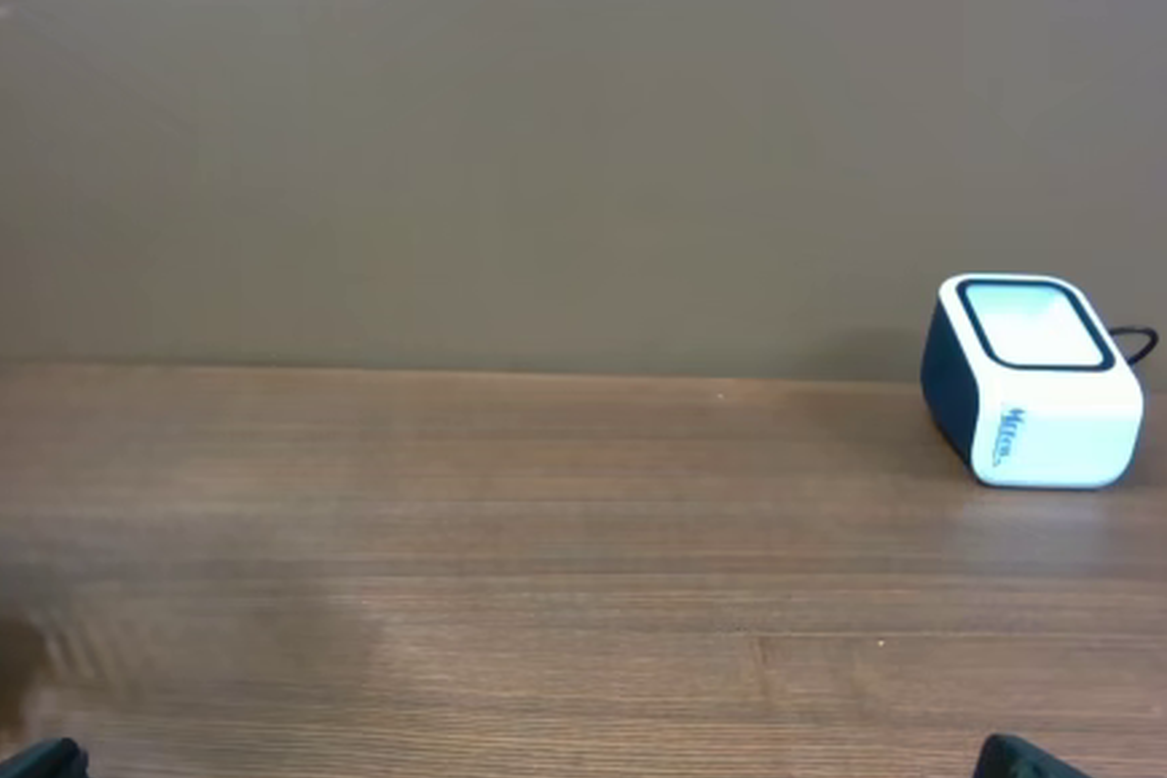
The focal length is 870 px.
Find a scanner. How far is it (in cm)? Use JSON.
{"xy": [1036, 387], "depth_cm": 46.5}
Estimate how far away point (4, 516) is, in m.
0.445
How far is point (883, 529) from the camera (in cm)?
44.8
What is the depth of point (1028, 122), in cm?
54.2
